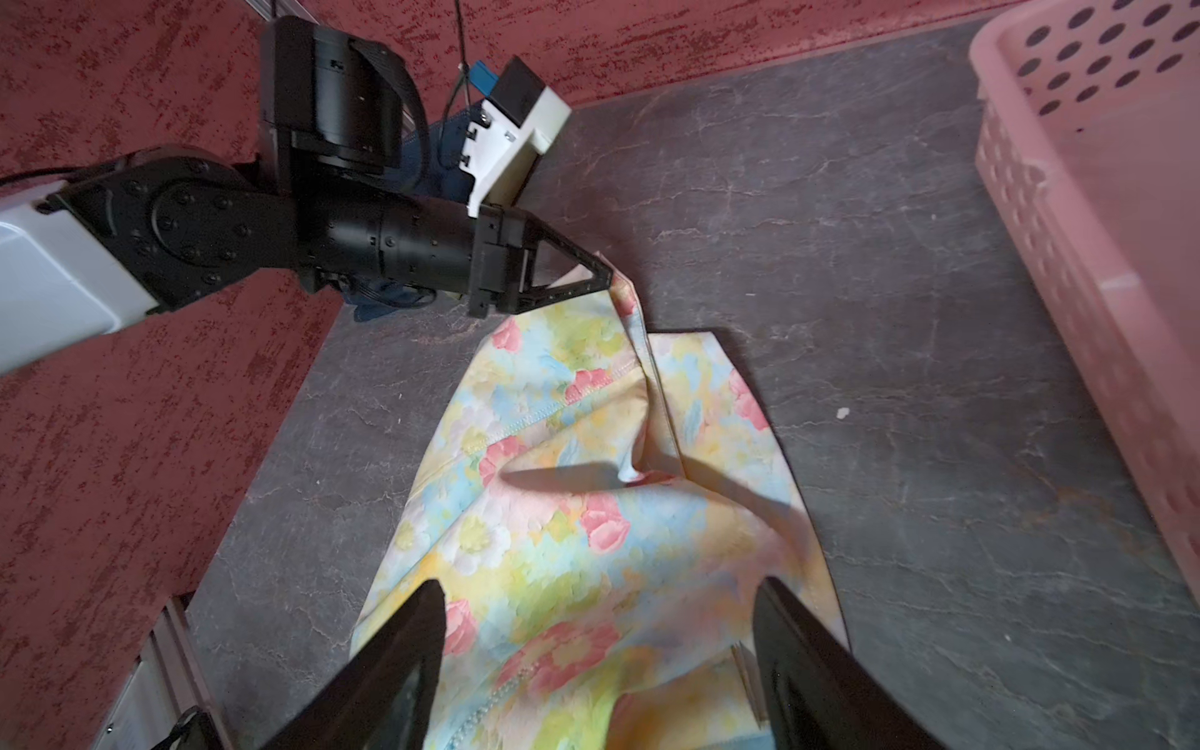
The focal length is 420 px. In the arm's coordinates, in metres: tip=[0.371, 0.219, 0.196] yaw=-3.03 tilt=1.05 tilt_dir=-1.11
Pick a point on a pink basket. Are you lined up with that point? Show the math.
Pink basket: at (1089, 71)
Where the gripper would land if lowered vertically: (742, 611)
Error right in the picture ≈ 0.206 m
Error up in the picture ≈ 0.226 m
Picture right, in the arm's axes = (cos(yaw), sin(yaw)) = (cos(-3.03), sin(-3.03)) = (-0.994, -0.111)
Picture up, in the arm's axes = (-sin(yaw), cos(yaw)) = (0.111, -0.994)
Move = error right × picture right + error up × picture up = 0.206 × (-0.994, -0.111) + 0.226 × (0.111, -0.994) = (-0.180, -0.248) m
Target = tip + move = (0.371, 0.219) + (-0.180, -0.248) = (0.191, -0.029) m
Length of the move = √((-0.180)² + (-0.248)²) = 0.306 m
Lined up (within 0.02 m)? 0.306 ≥ 0.02, so no
